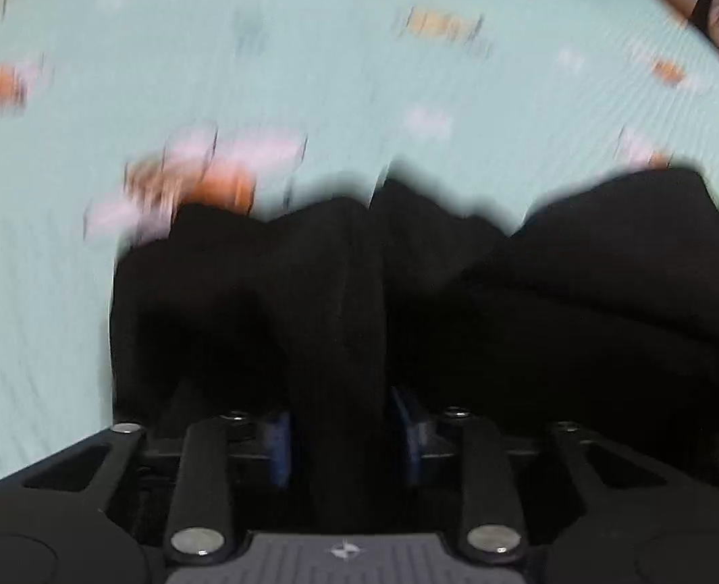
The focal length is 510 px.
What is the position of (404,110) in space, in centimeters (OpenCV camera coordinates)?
(4.6, -18.0, 47.5)

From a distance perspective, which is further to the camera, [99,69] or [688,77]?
[688,77]

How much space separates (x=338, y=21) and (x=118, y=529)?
0.640 metres

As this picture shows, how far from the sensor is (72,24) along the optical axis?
0.503 m

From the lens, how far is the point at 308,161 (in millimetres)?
408

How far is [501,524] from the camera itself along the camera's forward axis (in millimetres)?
69

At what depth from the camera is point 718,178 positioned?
1.773 feet

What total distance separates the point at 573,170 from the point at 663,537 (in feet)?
1.550

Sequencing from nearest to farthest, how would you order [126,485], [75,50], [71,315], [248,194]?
[126,485] < [71,315] < [248,194] < [75,50]

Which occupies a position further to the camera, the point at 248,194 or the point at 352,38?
the point at 352,38

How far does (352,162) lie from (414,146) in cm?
6.6

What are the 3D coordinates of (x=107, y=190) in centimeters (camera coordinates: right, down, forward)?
(-19.9, -7.9, 35.6)

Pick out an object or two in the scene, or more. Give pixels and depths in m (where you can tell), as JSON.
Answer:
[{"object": "black garment", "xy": [421, 287]}, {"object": "mint-green bedspread", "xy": [151, 85], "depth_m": 0.444}]

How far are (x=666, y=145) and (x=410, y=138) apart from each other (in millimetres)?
374

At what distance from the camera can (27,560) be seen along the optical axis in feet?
0.172

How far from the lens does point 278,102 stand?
1.479ft

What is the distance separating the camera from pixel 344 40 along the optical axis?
0.548 m

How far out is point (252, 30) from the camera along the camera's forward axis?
1.748ft
